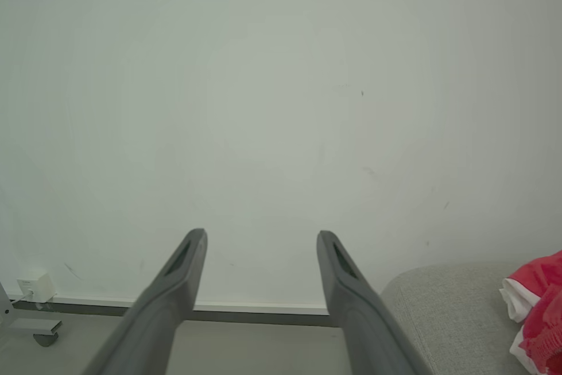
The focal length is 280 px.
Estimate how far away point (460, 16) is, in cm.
46.2
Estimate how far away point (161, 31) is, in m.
0.565
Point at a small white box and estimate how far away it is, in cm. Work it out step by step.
Pixel: (39, 285)
Endpoints: (22, 292), (53, 285)
Size in pixels = sqrt((53 - 22)**2 + (292 - 285)**2) = 32 px
Physical size ~ 9.7 cm
Depth = focal length * physical size / size in pixels = 280 * 9.7 / 32 = 84.9 cm
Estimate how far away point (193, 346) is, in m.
0.775
